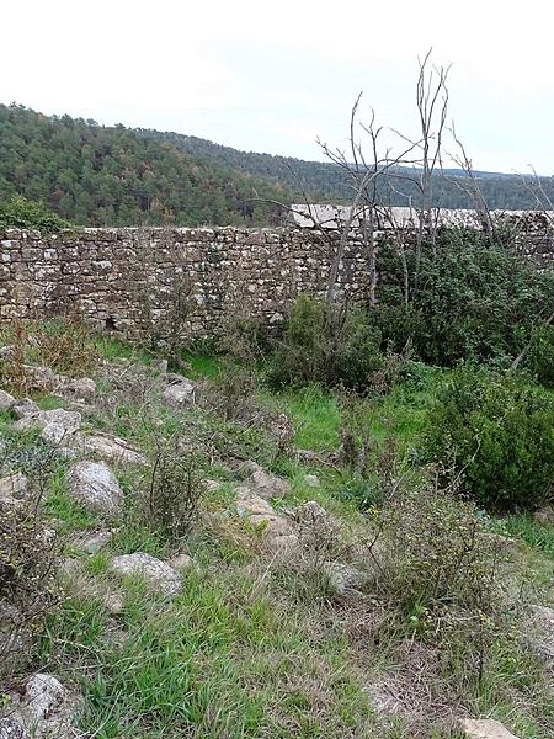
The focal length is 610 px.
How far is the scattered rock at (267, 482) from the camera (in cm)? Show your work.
Endpoints: (244, 466), (290, 492)
Actual size ≈ 37.6 cm
Size in the image = √((290 − 244)² + (492 − 466)²) = 53 px
Distance from the camera = focal length × actual size ÷ size in the image = 610 × 37.6 ÷ 53 = 432.8 cm
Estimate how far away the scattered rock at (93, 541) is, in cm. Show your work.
Endpoints: (74, 543), (111, 538)
Actual size ≈ 17.0 cm
Size in the image = √((111 − 74)² + (543 − 538)²) = 37 px
Distance from the camera = focal length × actual size ÷ size in the image = 610 × 17.0 ÷ 37 = 280.3 cm
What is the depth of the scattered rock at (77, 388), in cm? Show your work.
Endpoints: (58, 388), (96, 388)
Actual size ≈ 32.7 cm
Size in the image = 96 − 58 = 38 px
Distance from the camera = focal length × actual size ÷ size in the image = 610 × 32.7 ÷ 38 = 524.9 cm
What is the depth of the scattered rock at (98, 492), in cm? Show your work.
Endpoints: (68, 488), (121, 488)
Actual size ≈ 28.1 cm
Size in the image = 121 − 68 = 53 px
Distance from the camera = focal length × actual size ÷ size in the image = 610 × 28.1 ÷ 53 = 323.4 cm
